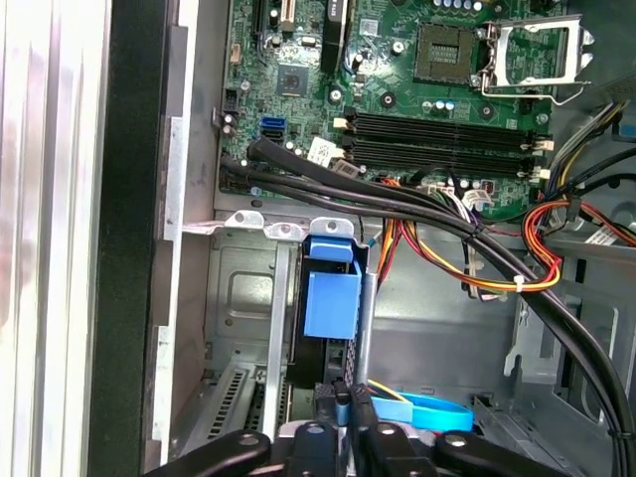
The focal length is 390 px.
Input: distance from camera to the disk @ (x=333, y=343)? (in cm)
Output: ~16.3 centimeters
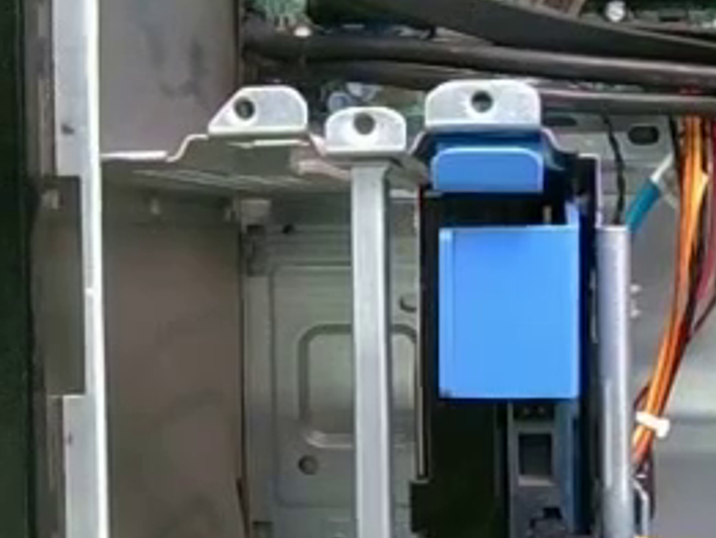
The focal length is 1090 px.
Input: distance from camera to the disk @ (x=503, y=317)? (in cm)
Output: ~16.4 centimeters
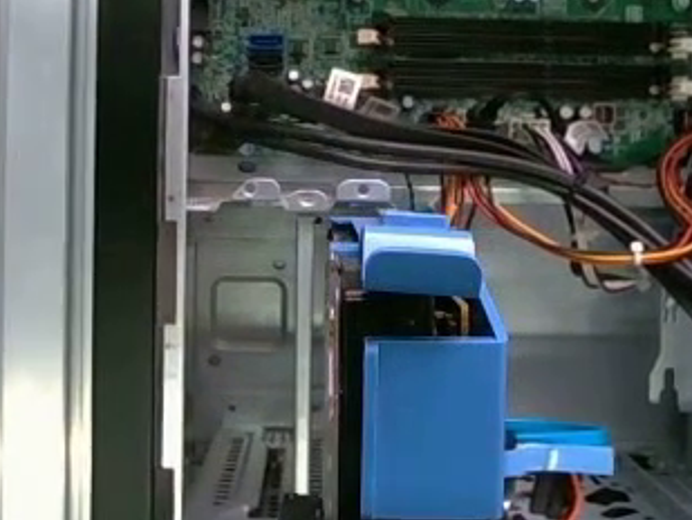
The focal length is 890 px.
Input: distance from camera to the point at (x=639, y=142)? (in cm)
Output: ~42.6 centimeters
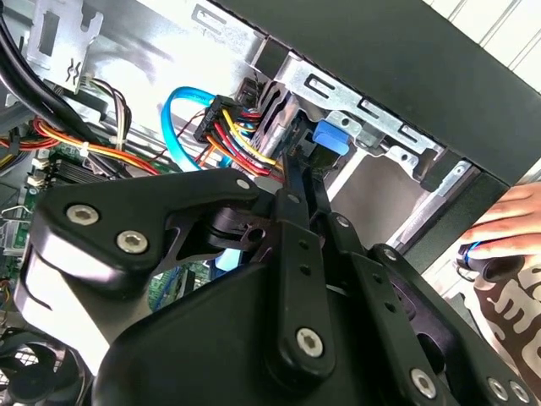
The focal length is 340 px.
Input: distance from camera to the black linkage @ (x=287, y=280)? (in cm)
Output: ~7.6 centimeters
